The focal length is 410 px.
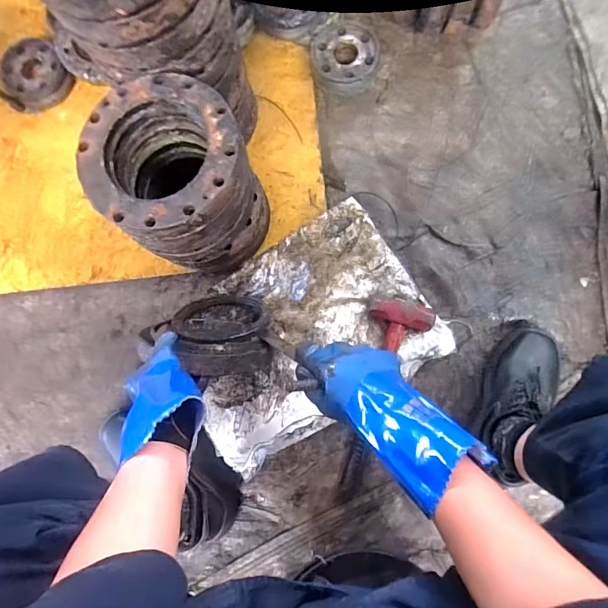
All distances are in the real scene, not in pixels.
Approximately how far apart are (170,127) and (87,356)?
0.441 m

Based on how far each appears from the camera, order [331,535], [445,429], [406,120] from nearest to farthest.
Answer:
1. [445,429]
2. [331,535]
3. [406,120]

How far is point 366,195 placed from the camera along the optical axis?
0.751 meters

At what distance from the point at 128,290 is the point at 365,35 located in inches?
25.20

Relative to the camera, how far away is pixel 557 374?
2.131 feet

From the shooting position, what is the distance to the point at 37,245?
0.770 meters

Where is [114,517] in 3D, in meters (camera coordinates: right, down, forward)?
(-0.157, 0.176, 0.338)

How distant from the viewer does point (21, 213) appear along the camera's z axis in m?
0.778

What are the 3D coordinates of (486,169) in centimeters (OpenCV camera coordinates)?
(33.1, -24.5, 74.3)

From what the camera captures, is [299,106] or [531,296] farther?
[299,106]

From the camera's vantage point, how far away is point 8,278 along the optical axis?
76.1 centimetres

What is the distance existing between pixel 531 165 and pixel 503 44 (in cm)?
25.1

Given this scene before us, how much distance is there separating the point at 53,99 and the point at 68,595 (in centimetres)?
86.0

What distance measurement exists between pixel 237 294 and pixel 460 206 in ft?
1.399

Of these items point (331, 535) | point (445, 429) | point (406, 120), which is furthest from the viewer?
point (406, 120)

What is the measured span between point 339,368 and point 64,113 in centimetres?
76.8

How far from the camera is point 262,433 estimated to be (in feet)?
2.154

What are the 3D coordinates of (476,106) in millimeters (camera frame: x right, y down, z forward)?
(320, -367, 760)

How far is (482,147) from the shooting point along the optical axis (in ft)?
2.458

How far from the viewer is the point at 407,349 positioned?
69.3 centimetres

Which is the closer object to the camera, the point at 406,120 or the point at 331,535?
the point at 331,535

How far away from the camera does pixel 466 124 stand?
754 millimetres

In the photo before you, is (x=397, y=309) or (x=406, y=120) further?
(x=406, y=120)
